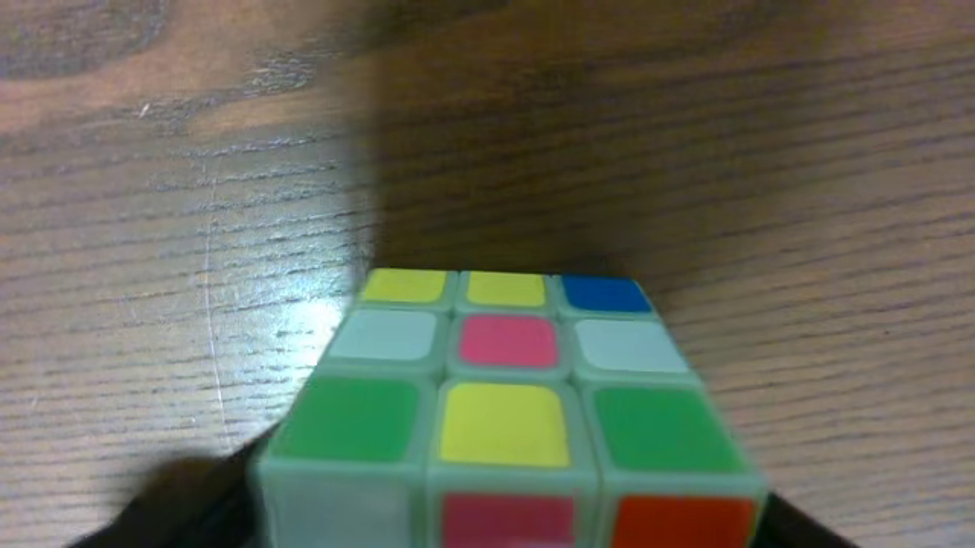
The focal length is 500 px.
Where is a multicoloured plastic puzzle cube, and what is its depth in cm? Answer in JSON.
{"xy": [503, 423], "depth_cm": 6.5}
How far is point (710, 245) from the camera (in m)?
0.100
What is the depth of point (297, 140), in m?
0.094
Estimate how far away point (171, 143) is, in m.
0.094
